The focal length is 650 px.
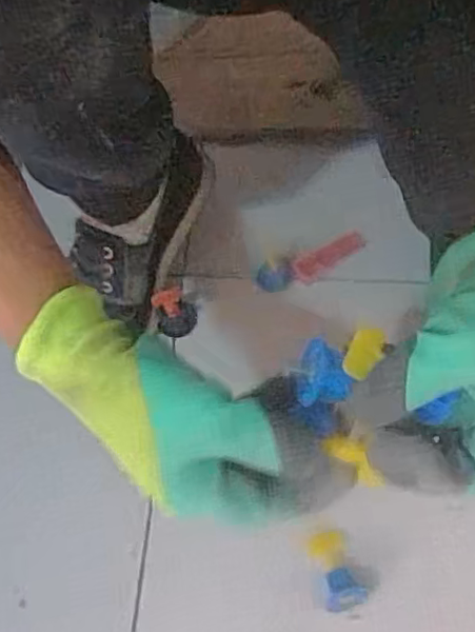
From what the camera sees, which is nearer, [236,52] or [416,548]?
[416,548]

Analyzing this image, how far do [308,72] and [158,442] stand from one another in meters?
0.423

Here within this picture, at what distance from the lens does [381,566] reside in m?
0.471

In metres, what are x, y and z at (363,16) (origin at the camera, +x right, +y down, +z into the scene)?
(0.082, -0.194, 0.417)

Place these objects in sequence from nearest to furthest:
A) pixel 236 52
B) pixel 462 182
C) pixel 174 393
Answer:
pixel 174 393, pixel 462 182, pixel 236 52

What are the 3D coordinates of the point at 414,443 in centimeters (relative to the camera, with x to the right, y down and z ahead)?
(8.6, 6.2, 30.9)

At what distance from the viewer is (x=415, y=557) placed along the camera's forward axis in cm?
47.0

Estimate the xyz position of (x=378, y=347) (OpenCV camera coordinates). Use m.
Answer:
(0.070, 0.015, 0.315)

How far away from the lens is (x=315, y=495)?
334 mm

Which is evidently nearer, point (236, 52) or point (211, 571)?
point (211, 571)

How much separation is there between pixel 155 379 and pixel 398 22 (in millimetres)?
278

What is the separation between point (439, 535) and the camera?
473 millimetres

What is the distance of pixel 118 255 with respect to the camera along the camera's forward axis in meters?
0.514

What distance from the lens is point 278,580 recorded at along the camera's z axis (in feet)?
1.546

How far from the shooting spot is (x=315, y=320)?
0.642 meters

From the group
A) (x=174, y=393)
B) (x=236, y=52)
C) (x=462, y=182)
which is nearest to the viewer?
(x=174, y=393)

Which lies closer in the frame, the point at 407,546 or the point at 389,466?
the point at 389,466

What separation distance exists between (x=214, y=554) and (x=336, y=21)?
0.383 m

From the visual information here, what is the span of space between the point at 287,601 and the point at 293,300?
0.287m

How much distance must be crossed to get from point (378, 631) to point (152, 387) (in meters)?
0.281

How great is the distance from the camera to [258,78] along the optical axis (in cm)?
60.2

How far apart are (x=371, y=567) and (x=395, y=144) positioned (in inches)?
12.04

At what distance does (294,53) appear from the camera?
592 mm
